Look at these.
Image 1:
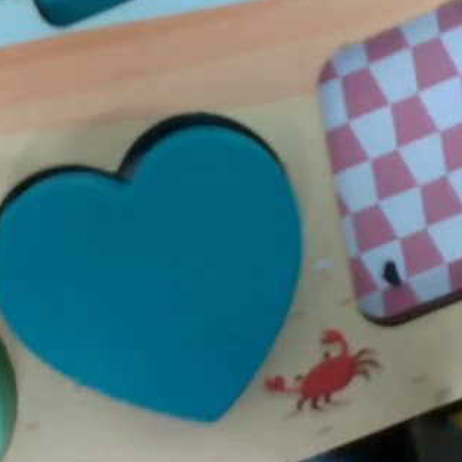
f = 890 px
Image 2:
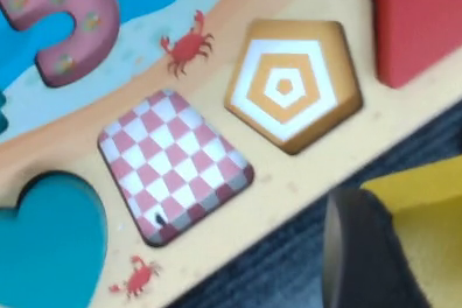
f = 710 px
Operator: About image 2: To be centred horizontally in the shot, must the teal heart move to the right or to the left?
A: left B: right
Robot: B
